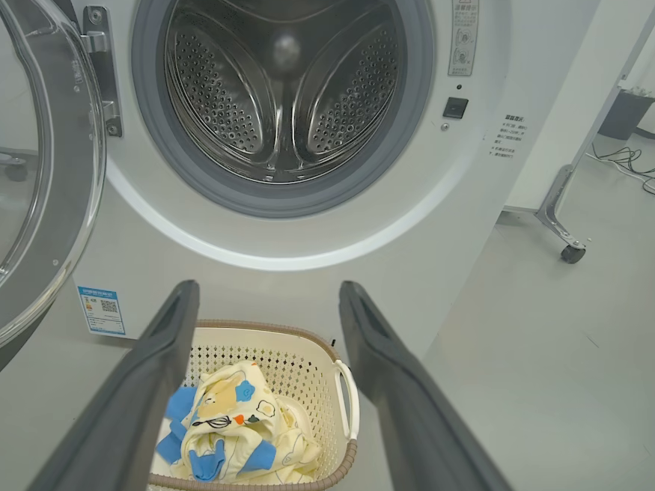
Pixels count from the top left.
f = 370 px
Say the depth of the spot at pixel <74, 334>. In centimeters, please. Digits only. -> 60.2
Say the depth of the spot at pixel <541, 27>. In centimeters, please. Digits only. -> 36.5
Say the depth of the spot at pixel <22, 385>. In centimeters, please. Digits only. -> 50.3
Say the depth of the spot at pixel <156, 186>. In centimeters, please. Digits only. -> 44.6
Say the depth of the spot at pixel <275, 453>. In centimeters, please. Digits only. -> 44.2
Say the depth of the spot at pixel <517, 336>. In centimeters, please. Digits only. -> 83.8
